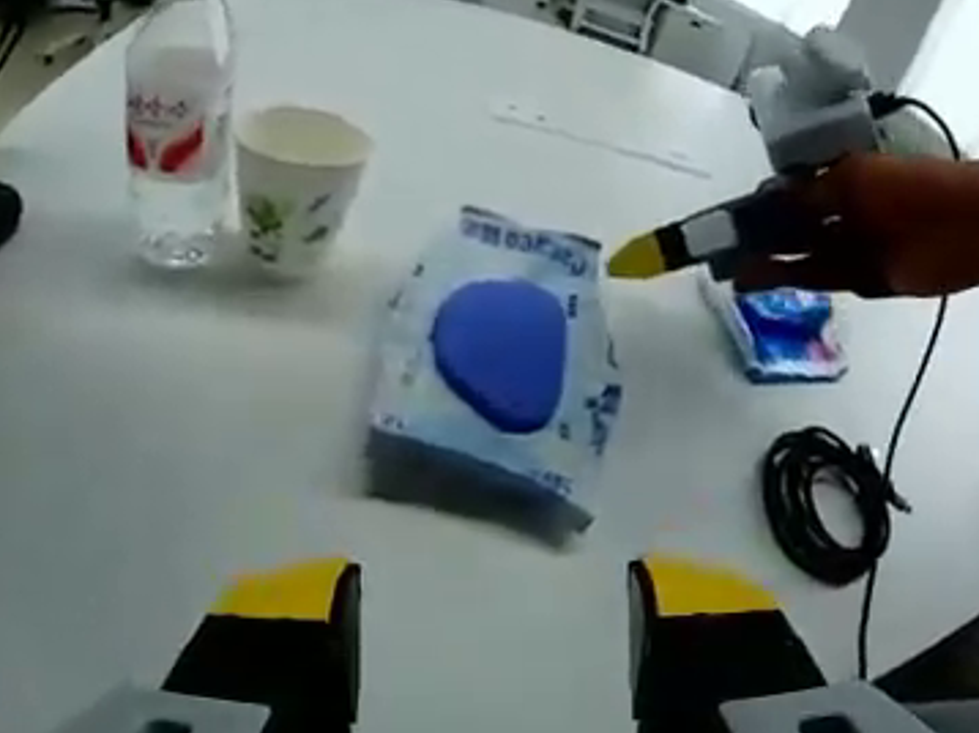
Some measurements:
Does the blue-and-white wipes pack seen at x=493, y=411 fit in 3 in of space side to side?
no
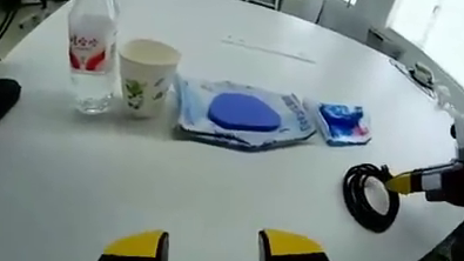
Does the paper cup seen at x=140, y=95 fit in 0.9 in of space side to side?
no
